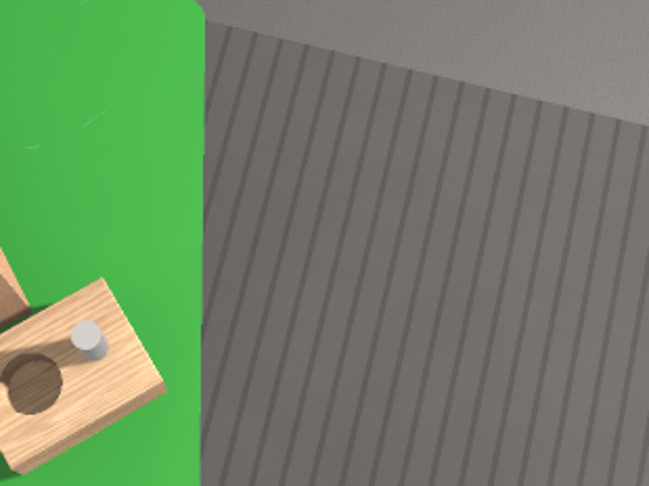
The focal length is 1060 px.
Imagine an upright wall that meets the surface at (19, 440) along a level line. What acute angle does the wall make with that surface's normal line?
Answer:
~0°
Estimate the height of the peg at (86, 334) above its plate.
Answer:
~2.3 centimetres
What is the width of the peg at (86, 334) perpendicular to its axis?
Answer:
~1.1 centimetres
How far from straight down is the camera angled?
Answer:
~18°
